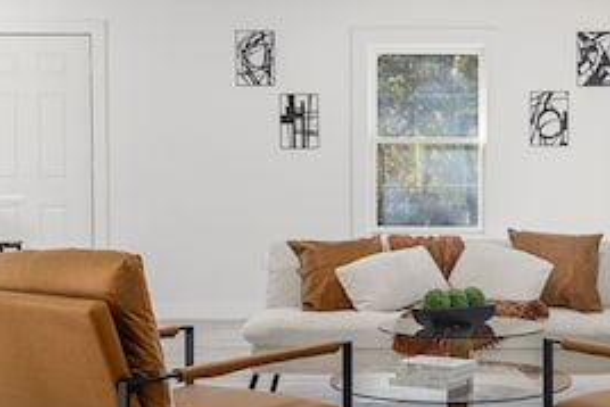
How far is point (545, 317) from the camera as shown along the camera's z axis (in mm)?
4861

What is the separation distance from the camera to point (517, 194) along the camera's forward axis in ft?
26.9

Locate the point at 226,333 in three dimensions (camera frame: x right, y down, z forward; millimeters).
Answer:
(-545, 919, 7536)

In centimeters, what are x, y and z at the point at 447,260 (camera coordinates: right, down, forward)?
(74, 29, 539)

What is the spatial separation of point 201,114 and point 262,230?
1.04 meters

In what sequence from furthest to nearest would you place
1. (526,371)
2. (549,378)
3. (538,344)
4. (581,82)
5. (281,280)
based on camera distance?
(581,82) > (281,280) > (538,344) > (526,371) > (549,378)

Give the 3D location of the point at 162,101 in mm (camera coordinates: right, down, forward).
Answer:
(-1109, -807, 8543)

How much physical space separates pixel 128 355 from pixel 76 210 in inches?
248

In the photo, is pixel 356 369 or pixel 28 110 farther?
pixel 28 110

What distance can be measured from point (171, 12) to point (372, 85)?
1.68 meters

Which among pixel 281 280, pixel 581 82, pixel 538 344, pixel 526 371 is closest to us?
pixel 526 371

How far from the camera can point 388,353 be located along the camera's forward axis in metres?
4.67

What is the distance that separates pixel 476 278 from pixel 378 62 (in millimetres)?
3509

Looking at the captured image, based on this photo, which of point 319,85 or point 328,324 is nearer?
point 328,324

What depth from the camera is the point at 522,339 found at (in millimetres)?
4489

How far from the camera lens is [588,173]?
26.7 feet

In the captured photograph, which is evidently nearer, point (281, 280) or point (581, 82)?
point (281, 280)

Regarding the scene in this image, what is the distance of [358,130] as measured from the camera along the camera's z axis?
8.35m

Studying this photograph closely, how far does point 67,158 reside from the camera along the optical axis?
864cm

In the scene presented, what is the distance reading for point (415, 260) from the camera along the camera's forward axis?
5236mm

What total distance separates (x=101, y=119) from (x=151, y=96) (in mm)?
434

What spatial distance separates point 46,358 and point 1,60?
662 cm

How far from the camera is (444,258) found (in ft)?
17.7
